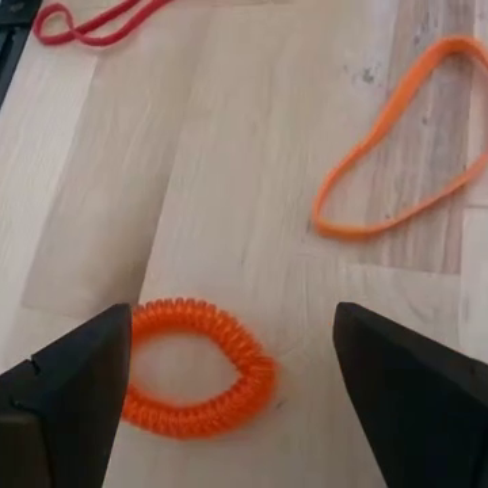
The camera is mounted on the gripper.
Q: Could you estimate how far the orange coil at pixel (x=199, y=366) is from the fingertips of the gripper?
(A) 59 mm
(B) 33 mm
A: (B)
